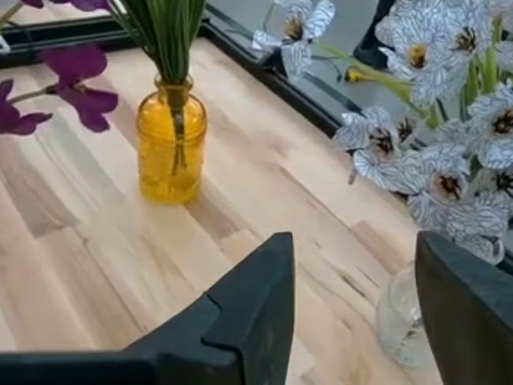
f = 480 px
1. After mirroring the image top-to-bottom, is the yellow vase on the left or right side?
left
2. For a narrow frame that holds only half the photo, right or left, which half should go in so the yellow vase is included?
left
